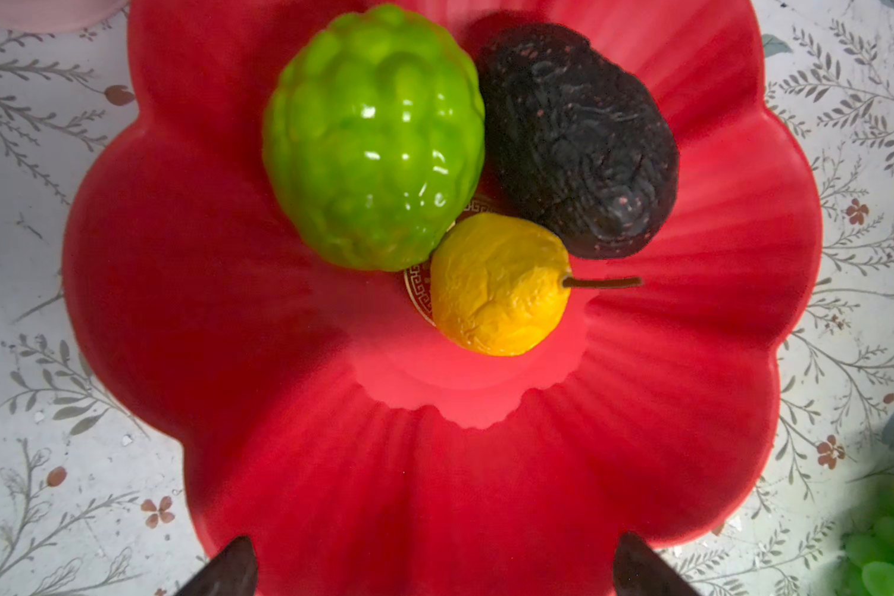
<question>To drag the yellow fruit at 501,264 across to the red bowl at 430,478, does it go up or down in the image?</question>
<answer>Down</answer>
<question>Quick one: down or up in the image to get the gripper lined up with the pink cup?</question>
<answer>Up</answer>
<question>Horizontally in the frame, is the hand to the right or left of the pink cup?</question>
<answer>Right</answer>
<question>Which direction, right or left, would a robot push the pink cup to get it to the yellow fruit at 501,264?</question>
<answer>Right</answer>
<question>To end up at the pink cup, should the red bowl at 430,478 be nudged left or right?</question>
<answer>Left</answer>
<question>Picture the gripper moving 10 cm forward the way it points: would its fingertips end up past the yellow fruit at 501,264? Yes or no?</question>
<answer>Yes</answer>
